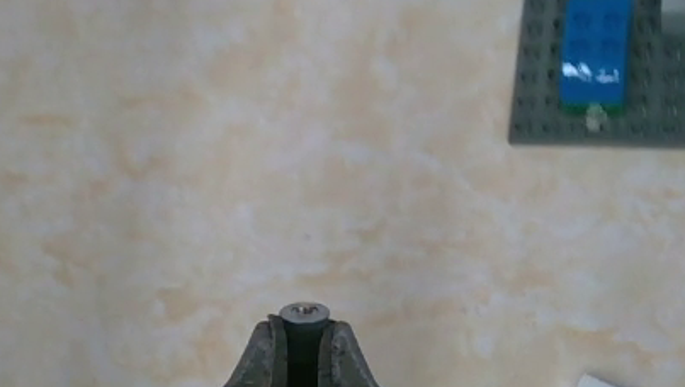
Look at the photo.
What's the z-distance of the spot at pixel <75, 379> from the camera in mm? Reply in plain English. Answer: About 534 millimeters from the camera.
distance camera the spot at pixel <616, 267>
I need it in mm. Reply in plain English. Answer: About 408 millimeters.
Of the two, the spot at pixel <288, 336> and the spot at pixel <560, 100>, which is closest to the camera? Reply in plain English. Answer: the spot at pixel <288, 336>
